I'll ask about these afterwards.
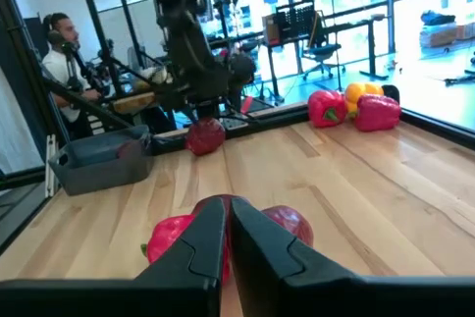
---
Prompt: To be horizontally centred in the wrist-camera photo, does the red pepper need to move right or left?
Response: left

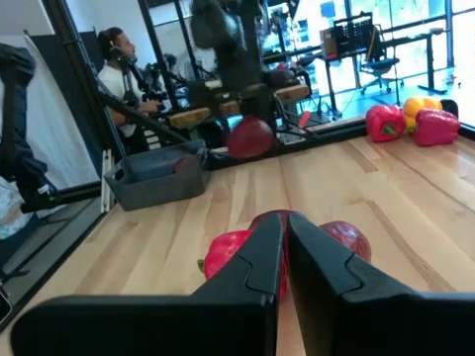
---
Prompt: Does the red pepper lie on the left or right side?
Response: right

